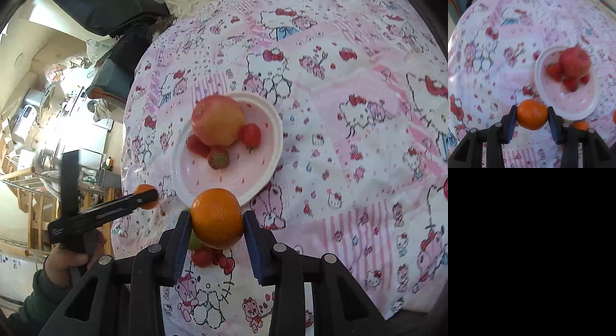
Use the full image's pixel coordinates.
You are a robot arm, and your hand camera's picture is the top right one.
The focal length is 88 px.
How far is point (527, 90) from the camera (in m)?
0.185
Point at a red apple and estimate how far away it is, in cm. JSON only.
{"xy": [574, 62], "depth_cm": 16.4}
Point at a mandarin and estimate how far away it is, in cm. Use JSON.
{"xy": [532, 114], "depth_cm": 10.2}
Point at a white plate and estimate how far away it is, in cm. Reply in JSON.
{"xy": [565, 108], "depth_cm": 18.7}
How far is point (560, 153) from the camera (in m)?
0.155
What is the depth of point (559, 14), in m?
0.264
